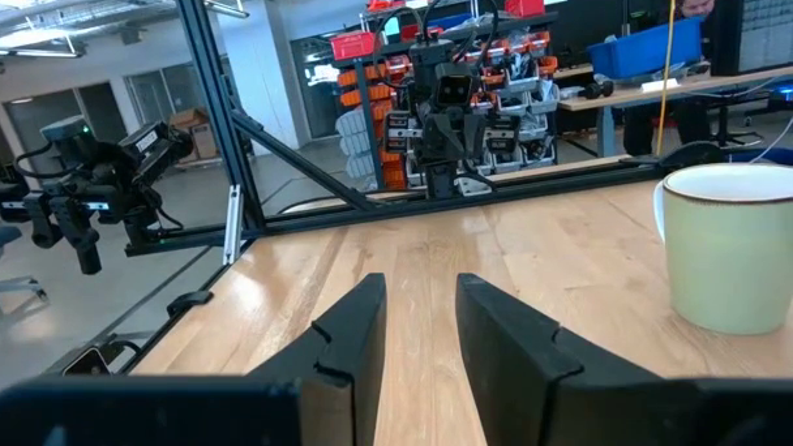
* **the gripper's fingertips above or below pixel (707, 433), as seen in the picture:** above
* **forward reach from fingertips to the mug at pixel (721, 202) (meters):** 0.188
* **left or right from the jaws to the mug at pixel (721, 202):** right
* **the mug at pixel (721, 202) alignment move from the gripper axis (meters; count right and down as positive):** 0.235, 0.039
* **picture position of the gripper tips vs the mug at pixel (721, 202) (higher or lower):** lower
